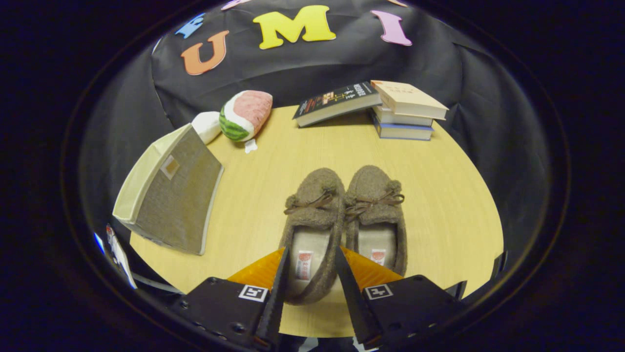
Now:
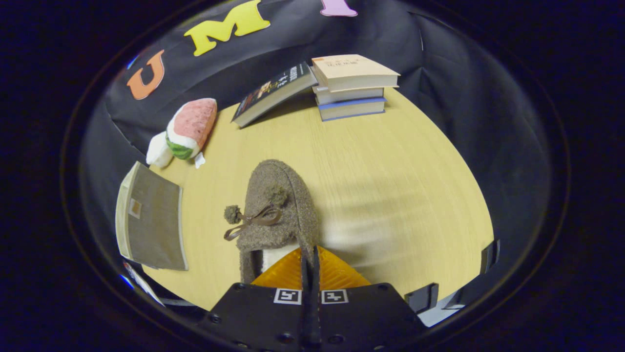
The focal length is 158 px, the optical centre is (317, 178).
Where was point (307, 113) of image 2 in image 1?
[365, 128]
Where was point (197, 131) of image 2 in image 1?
[256, 117]
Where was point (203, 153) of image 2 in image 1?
[255, 140]
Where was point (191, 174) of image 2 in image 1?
[238, 157]
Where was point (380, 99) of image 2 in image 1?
[428, 129]
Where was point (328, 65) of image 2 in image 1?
[389, 89]
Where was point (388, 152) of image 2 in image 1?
[433, 172]
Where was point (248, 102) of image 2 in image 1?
[311, 105]
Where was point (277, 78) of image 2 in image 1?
[341, 91]
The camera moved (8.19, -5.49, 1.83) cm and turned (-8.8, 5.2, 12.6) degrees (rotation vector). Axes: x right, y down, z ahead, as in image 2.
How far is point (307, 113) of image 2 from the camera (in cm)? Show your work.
In image 1: (365, 128)
Lens distortion: too large to triangulate
Estimated depth: about 38.5 cm
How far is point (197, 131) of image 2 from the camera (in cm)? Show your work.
In image 1: (256, 117)
Lens distortion: too large to triangulate
Estimated depth: about 34.5 cm
